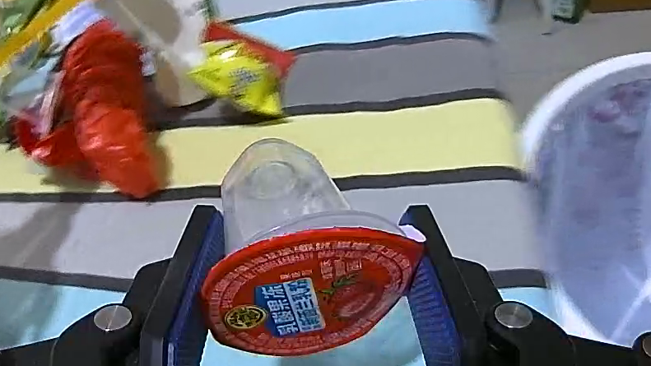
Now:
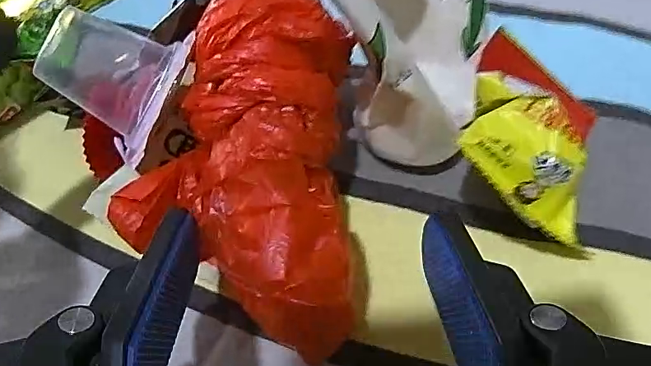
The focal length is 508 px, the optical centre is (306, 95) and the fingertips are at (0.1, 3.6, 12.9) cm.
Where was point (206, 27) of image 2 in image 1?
[67, 60]
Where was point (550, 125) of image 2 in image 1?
[239, 55]
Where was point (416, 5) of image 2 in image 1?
[174, 23]
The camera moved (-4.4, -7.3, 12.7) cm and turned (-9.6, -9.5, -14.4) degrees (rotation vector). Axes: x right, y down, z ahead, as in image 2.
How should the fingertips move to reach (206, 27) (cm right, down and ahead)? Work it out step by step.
Match in image 1: (67, 60)
Lens distortion: too large to triangulate
Estimated depth ≈ 14.3 cm
Right of the camera = (x - centre x) · depth / focal length = (206 - 306) · 14.3 / 508 = -2.8 cm
Down from the camera = (y - centre y) · depth / focal length = (27 - 95) · 14.3 / 508 = -1.9 cm
Offset = (right, down, depth) - fingertips = (-2.8, -1.9, 14.3) - (0.1, 3.6, 12.9) = (-2.9, -5.5, 1.4) cm
Between the fingers? no
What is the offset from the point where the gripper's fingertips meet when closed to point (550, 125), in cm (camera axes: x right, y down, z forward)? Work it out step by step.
Match in image 1: (239, 55)
Lens distortion: too large to triangulate
Estimated depth ≈ 12.3 cm
Right of the camera ≈ 6.4 cm
Down from the camera ≈ 0.8 cm
Offset = (right, down, depth) - fingertips = (6.4, 0.8, 12.3) - (0.1, 3.6, 12.9) = (6.3, -2.8, -0.6) cm
Between the fingers? no
